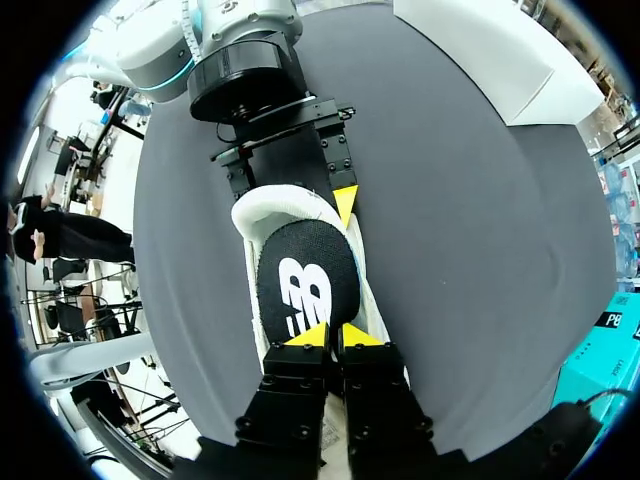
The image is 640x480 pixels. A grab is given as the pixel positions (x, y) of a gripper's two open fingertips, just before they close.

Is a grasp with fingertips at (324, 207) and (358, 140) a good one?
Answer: No

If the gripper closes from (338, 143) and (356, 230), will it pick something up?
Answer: No

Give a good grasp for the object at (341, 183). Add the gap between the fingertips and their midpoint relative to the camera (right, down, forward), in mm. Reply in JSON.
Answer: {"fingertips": [[321, 188], [368, 178]], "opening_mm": 43, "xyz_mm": [8, -54, 177]}

